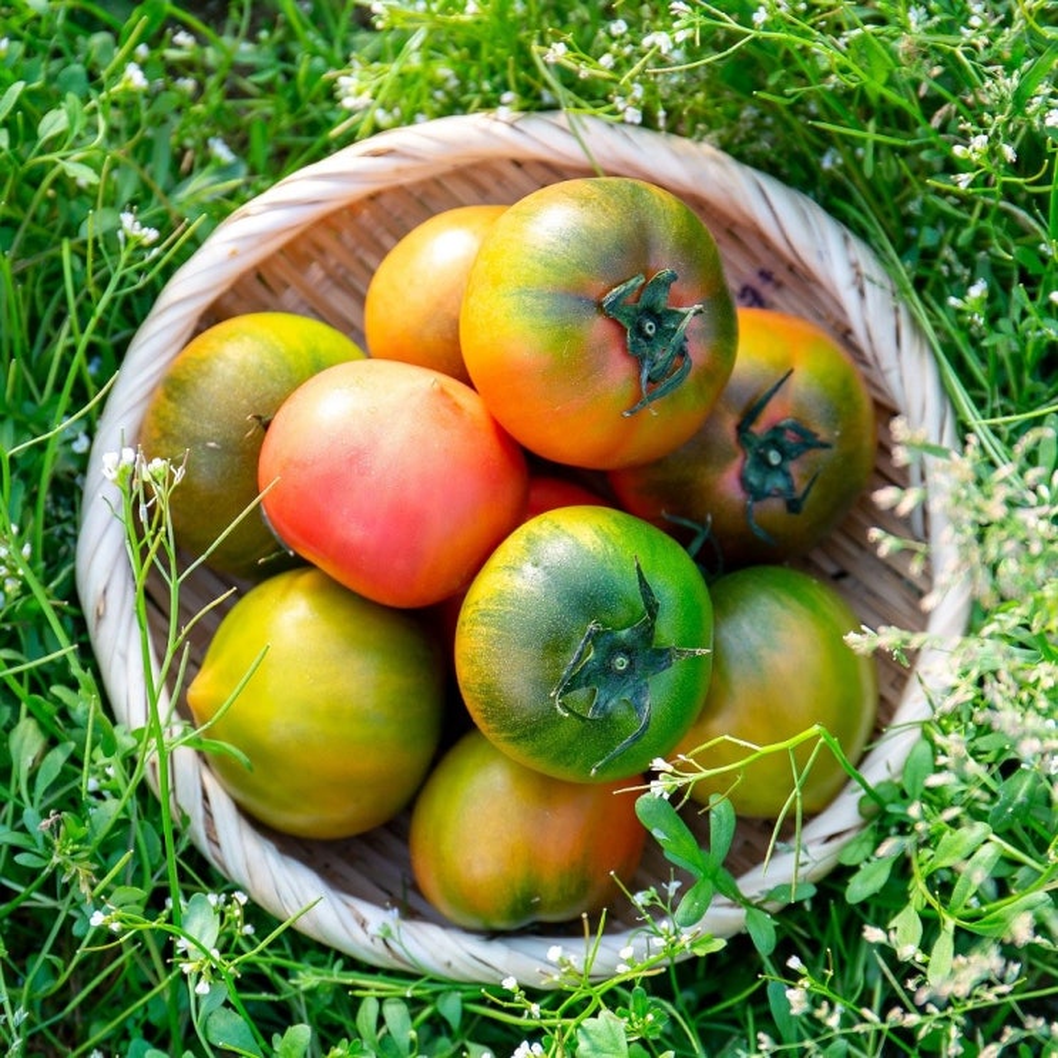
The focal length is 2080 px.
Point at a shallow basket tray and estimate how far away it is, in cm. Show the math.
Position in the image: (326, 285)
Edges: (312, 933), (668, 143)
Span in pixels = √((668 − 312)² + (933 − 143)²) = 867 px
Physical span ≈ 24.7 cm
Depth = focal length × physical span ÷ span in pixels = 2080 × 24.7 ÷ 867 = 59.3 cm
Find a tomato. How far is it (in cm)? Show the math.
Position in the image: (600, 322)
Edges: (588, 180), (608, 467)
Span in pixels = √((608 − 588)² + (467 − 180)²) = 288 px
Physical span ≈ 7.3 cm
Depth = focal length × physical span ÷ span in pixels = 2080 × 7.3 ÷ 288 = 52.7 cm
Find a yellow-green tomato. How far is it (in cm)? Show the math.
Position in the image: (321, 705)
Edges: (272, 577), (363, 830)
Span in pixels = √((363 − 272)² + (830 − 577)²) = 269 px
Physical span ≈ 7.2 cm
Depth = focal length × physical span ÷ span in pixels = 2080 × 7.2 ÷ 269 = 55.7 cm
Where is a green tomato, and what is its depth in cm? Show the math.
Position in the image: (585, 642)
Edges: (566, 776), (605, 509)
Span in pixels = √((605 − 566)² + (776 − 509)²) = 270 px
Physical span ≈ 6.7 cm
Depth = focal length × physical span ÷ span in pixels = 2080 × 6.7 ÷ 270 = 51.6 cm
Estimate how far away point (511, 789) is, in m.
0.551
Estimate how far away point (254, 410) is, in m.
0.570
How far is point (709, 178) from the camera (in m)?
0.591
